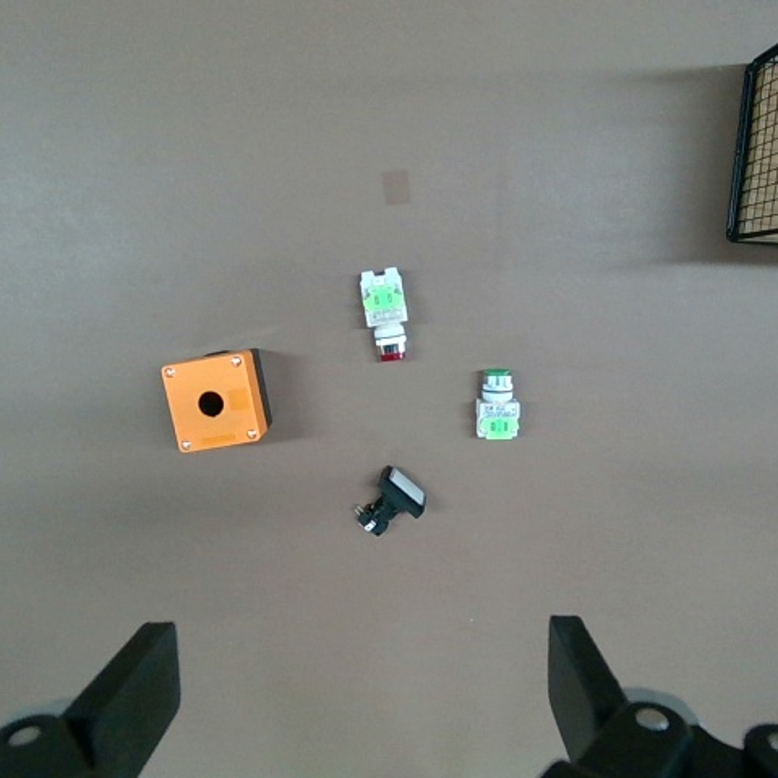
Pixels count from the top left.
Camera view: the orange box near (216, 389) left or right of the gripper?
Left
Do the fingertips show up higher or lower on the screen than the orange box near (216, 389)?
Lower
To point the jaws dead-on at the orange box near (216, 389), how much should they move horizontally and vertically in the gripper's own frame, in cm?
15.2 centimeters to the left, then 3.5 centimeters up
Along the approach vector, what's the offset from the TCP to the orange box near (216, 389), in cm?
Around 37.0 centimeters
